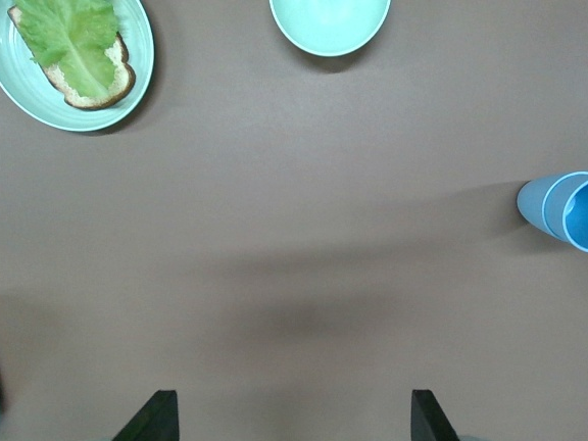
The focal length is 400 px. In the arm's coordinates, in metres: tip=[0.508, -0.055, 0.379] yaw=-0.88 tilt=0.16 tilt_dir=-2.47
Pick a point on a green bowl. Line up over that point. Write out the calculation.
Green bowl: at (330, 22)
Going straight down, the gripper lands at: (313, 227)
Error right in the image ≈ 0.024 m
Error up in the image ≈ 0.247 m
Image right, in the arm's axes = (cos(yaw), sin(yaw)) = (cos(-0.88), sin(-0.88)) = (0.637, -0.771)
Image up, in the arm's axes = (-sin(yaw), cos(yaw)) = (0.771, 0.637)
Move = error right * image right + error up * image up = 0.024 * (0.637, -0.771) + 0.247 * (0.771, 0.637) = (0.206, 0.139) m
New position = tip + move = (0.508, -0.055) + (0.206, 0.139) = (0.714, 0.084) m
Distance to move = sqrt(0.206^2 + 0.139^2) = 0.249 m
Lined up before moving (within 0.02 m)? 0.249 >= 0.02, so no
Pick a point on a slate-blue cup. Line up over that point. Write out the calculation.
Slate-blue cup: at (537, 202)
Going straight down, the gripper lands at: (313, 227)
Error right in the image ≈ 0.268 m
Error up in the image ≈ 0.037 m
Image right, in the arm's axes = (cos(yaw), sin(yaw)) = (cos(-0.88), sin(-0.88)) = (0.637, -0.771)
Image up, in the arm's axes = (-sin(yaw), cos(yaw)) = (0.771, 0.637)
Move = error right * image right + error up * image up = 0.268 * (0.637, -0.771) + 0.037 * (0.771, 0.637) = (0.199, -0.183) m
New position = tip + move = (0.508, -0.055) + (0.199, -0.183) = (0.707, -0.238) m
Distance to move = sqrt(0.199^2 + (-0.183)^2) = 0.270 m
Lined up before moving (within 0.02 m)? 0.270 >= 0.02, so no
